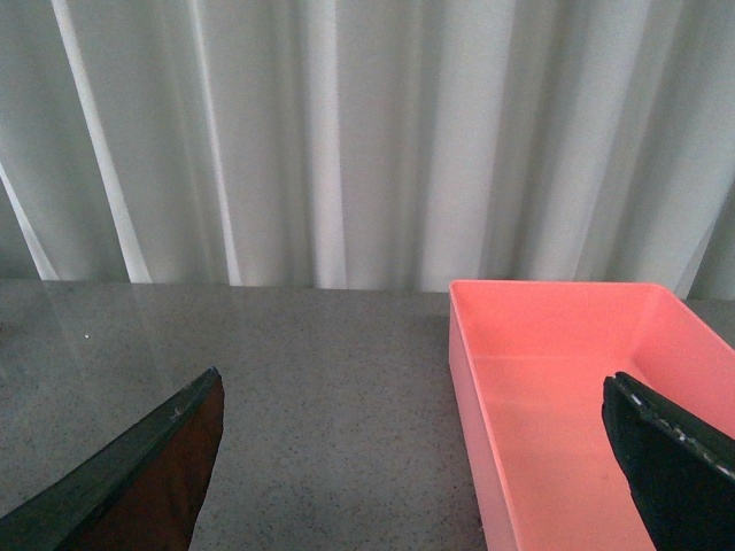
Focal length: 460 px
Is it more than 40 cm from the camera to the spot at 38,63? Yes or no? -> yes
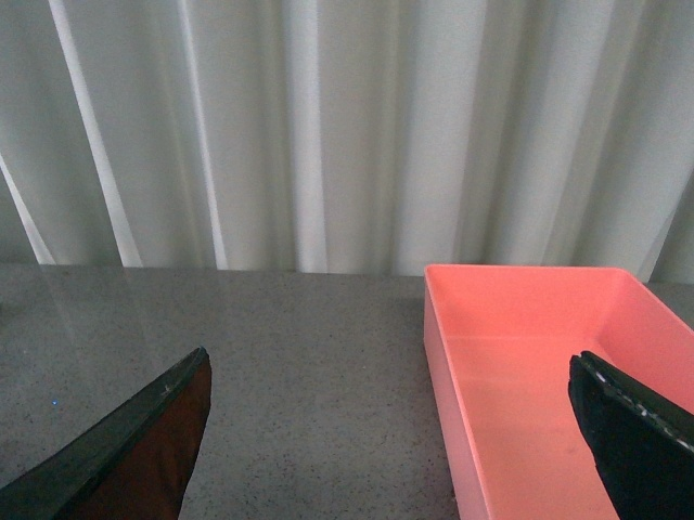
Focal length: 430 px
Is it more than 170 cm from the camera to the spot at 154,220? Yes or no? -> no
